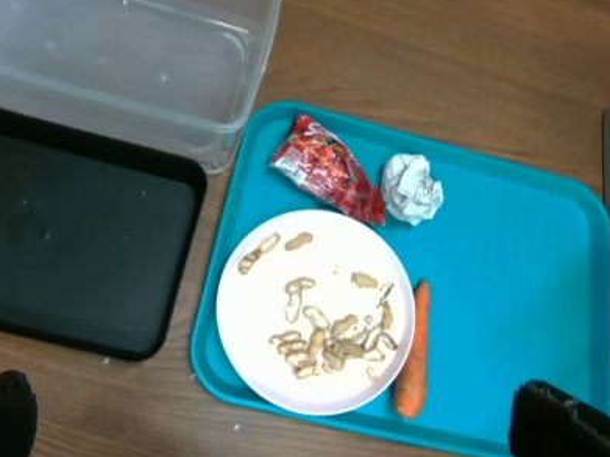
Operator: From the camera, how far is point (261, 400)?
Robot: around 17.8in
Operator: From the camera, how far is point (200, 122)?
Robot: around 15.9in
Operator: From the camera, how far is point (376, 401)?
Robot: around 18.7in
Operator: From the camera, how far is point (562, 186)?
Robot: around 22.8in
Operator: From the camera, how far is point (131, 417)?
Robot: around 16.8in
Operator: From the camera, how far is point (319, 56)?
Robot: around 22.5in
